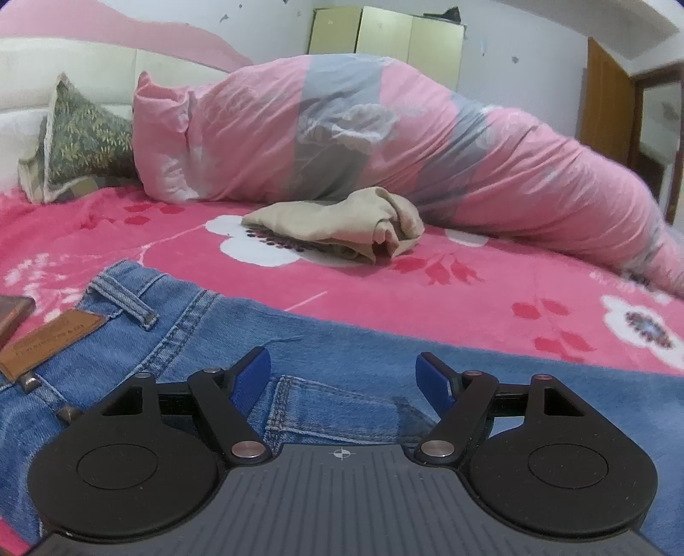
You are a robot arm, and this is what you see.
Operator: Kindly provide the distance between the surface at (348,93) and the surface at (505,134). I need it in millimetres. Digits only.
Robot: 293
Operator: How far does the surface at (505,134) lie from the point of view of this shot in millimetres? Digits only.
Robot: 487
Operator: Please give distance of the surface at (576,159) from the surface at (480,297). I need it in millimetres. Digits only.
Robot: 428
